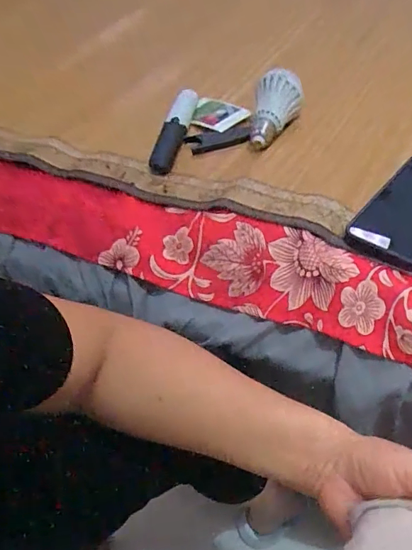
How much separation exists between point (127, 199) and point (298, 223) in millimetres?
195

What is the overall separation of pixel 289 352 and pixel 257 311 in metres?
0.048

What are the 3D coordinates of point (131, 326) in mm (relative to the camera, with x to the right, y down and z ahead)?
(-56, 43, 354)

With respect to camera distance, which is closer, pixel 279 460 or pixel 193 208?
pixel 279 460

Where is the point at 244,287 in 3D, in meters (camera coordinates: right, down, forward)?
(0.037, 0.014, 0.417)

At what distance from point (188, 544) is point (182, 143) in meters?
0.592

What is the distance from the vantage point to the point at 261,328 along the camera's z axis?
1.313 ft

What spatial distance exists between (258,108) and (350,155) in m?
0.137

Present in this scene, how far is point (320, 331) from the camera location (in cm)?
37.2

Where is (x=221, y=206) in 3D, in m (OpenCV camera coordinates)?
(0.018, -0.064, 0.456)

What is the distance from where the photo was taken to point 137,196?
0.509 metres

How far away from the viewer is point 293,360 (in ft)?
1.270

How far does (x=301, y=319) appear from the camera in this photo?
0.382 m

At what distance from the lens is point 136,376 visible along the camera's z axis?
1.057ft

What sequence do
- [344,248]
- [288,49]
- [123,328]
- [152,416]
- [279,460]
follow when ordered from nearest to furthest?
[279,460] < [152,416] < [123,328] < [344,248] < [288,49]

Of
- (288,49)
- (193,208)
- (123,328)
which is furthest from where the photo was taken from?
(288,49)

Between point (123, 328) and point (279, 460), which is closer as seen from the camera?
point (279, 460)

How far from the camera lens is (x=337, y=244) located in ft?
1.288

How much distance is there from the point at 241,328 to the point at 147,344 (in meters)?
0.103

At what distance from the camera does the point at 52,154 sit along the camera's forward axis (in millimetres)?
586

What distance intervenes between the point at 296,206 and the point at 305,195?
21 mm

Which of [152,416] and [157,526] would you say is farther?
[157,526]

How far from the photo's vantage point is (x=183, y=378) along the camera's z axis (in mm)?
321
